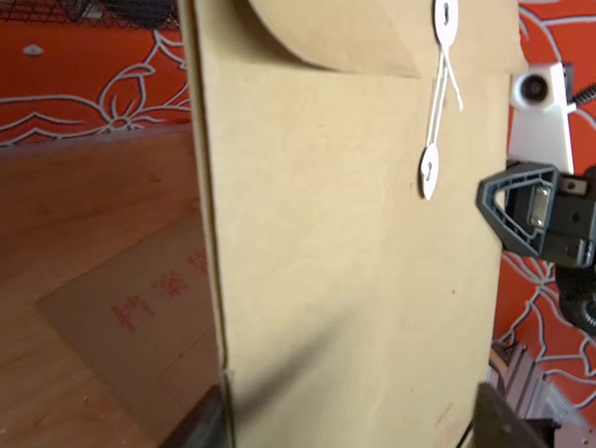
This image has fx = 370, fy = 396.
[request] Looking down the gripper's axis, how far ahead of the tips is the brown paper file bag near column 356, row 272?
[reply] 4.9cm along the approach axis.
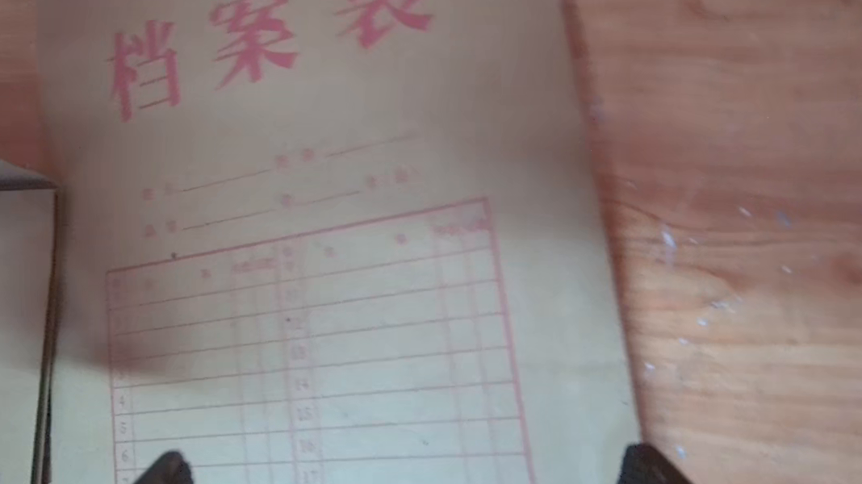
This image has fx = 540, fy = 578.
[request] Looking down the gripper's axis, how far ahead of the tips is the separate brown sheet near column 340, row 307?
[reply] 9.5cm along the approach axis.
